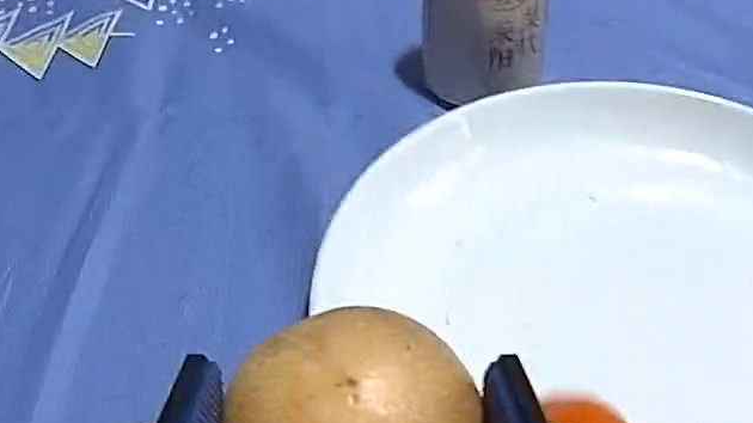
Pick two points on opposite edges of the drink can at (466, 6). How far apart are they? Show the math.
Actual size ≈ 6.0 cm
Edges: (423, 6), (546, 6)
Apparent size = 546 − 423 = 123 px
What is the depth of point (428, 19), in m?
0.355
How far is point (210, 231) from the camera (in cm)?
31.0
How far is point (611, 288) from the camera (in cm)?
27.0
